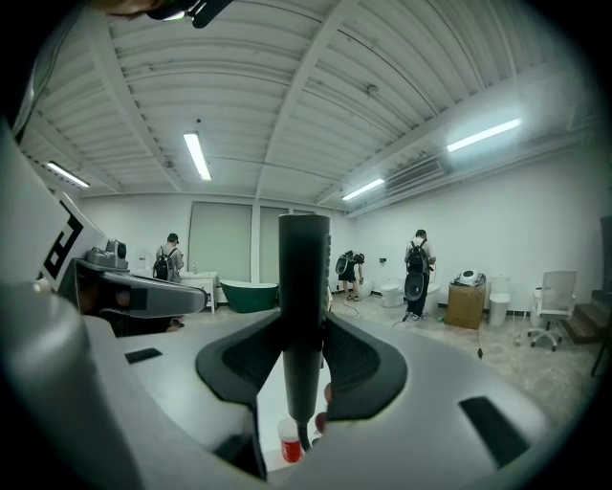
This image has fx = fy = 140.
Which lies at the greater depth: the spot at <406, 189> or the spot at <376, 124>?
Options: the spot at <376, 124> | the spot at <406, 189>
the spot at <406, 189>
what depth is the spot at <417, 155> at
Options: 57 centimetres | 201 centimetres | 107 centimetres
201 centimetres
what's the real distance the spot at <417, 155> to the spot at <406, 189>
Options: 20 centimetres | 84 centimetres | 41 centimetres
84 centimetres
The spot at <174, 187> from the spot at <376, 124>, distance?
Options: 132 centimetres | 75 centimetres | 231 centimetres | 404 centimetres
404 centimetres
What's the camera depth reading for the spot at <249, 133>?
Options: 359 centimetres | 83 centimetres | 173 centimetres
173 centimetres
